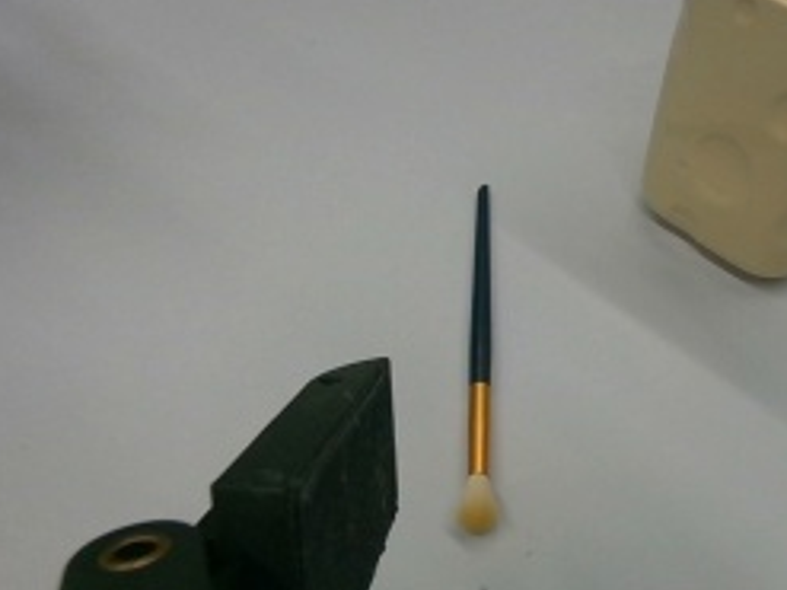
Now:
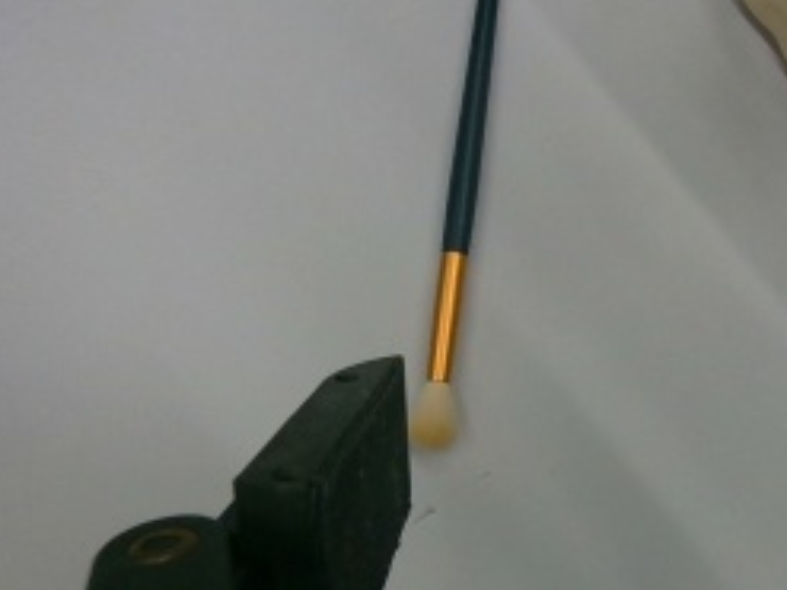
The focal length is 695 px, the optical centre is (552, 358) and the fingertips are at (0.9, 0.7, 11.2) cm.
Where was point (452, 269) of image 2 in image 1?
[479, 395]
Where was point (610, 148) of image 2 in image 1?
[587, 311]
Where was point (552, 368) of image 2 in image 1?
[572, 463]
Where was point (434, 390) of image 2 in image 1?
[476, 481]
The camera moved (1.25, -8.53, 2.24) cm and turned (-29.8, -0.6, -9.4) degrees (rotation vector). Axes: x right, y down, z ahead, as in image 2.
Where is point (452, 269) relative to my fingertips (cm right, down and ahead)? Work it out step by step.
Match in image 1: (479, 395)
Lens distortion: small
Without the rotation = (479, 395) rotated by (29.8, 0.6, 9.4) degrees = (505, -5)
Shift in y = -5 - 269 = -274 px
Pixels from centre = -5 - 358 = -363 px
Depth = (focal length * move down - pixels from centre * move ahead) / shift = (695 * (-8.53) - (-363) * 2.24) / (-274) = (-5928.35 - (-813.12)) / (-274) = -5115.23 / (-274) = 18.7 cm
Right of the camera = (x - centre x) * depth / focal length = (452 - 552) * 18.7 / 695 = -2.7 cm
Down from the camera = (y - centre y) * depth / focal length = (269 - 358) * 18.7 / 695 = -2.4 cm
Offset = (right, down, depth) - fingertips = (-2.7, -2.4, 18.7) - (0.9, 0.7, 11.2) = (-3.6, -3.1, 7.5) cm
Between the fingers? no
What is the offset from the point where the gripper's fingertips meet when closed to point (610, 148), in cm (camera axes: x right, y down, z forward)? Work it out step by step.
Match in image 1: (587, 311)
Lens distortion: small
Without the rotation = (587, 311) rotated by (29.8, 0.6, 9.4) degrees = (645, -94)
Shift in y = -94 - 148 = -242 px
Pixels from centre = -94 - 358 = -452 px
Depth = (focal length * move down - pixels from centre * move ahead) / shift = (695 * (-8.53) - (-452) * 2.24) / (-242) = (-5928.35 - (-1012.48)) / (-242) = -4915.87 / (-242) = 20.3 cm
Right of the camera = (x - centre x) * depth / focal length = (610 - 552) * 20.3 / 695 = 1.7 cm
Down from the camera = (y - centre y) * depth / focal length = (148 - 358) * 20.3 / 695 = -6.1 cm
Offset = (right, down, depth) - fingertips = (1.7, -6.1, 20.3) - (0.9, 0.7, 11.2) = (0.8, -6.8, 9.1) cm
Between the fingers? no
